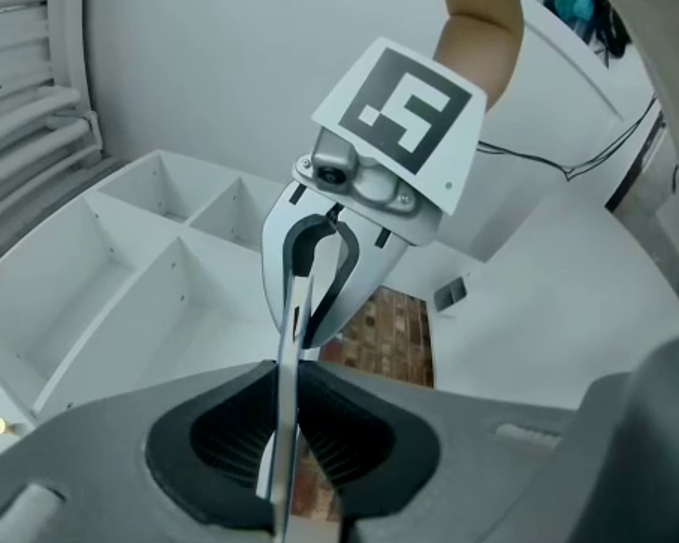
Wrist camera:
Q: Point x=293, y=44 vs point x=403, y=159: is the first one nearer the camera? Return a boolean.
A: False
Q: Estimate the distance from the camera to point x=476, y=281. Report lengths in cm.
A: 75.4 centimeters.
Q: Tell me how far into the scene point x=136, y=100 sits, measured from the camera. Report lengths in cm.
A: 62.7 centimeters.
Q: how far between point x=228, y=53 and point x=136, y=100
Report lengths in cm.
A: 57.0 centimeters.
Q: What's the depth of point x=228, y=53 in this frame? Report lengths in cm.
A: 54.5 centimeters.
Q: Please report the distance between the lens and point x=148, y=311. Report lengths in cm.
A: 34.0 centimeters.
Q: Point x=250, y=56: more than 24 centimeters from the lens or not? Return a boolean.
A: True
